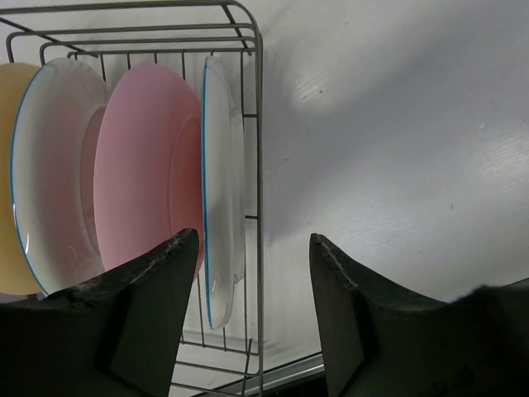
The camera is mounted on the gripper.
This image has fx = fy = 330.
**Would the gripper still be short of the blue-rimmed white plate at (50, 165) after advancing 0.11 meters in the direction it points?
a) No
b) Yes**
a) No

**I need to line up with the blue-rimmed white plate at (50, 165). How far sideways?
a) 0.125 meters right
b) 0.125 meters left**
b) 0.125 meters left

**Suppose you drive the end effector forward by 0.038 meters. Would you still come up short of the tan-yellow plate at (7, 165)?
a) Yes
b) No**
a) Yes

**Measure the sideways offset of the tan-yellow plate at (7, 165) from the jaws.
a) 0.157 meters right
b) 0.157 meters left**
b) 0.157 meters left

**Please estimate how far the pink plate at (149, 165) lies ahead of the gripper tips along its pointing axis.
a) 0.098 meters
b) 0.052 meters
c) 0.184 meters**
b) 0.052 meters

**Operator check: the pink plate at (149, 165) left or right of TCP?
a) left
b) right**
a) left

